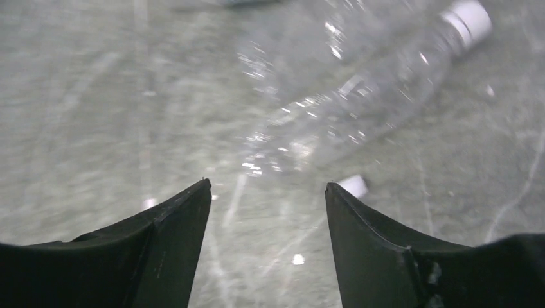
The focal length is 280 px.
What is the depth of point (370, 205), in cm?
24.7
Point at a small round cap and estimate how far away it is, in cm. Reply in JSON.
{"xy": [466, 15], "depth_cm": 19.6}
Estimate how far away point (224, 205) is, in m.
0.287
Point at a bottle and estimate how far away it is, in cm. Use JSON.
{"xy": [317, 129], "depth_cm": 26.2}
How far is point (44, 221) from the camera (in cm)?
36.2
